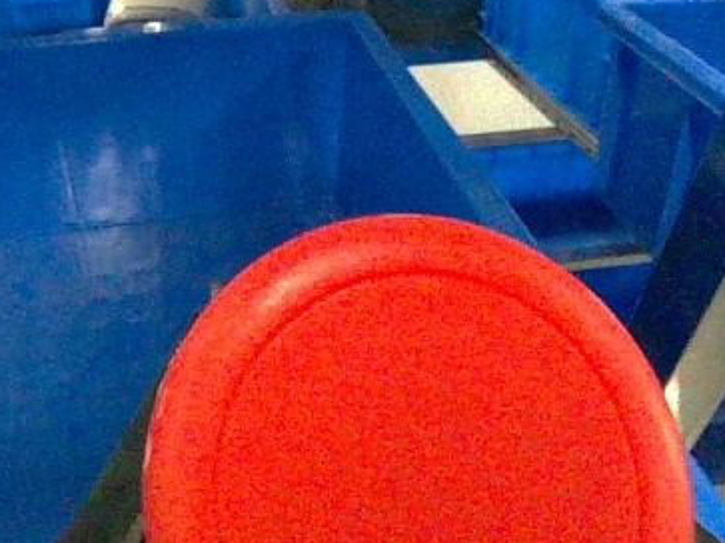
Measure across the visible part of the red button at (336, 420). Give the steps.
Physical size ≈ 4.1 cm
Endpoints: (154, 420), (672, 420)
Apparent size = 672 − 154 = 518 px
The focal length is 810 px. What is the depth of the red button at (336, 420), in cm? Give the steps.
Distance = focal length × physical size ÷ apparent size = 810 × 4.1 ÷ 518 = 6.4 cm
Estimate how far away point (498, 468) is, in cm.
6.1
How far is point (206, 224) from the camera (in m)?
0.692
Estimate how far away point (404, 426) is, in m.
0.062
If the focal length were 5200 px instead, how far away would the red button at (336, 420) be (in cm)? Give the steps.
Distance = focal length × physical size ÷ apparent size = 5200 × 4.1 ÷ 518 = 41.2 cm
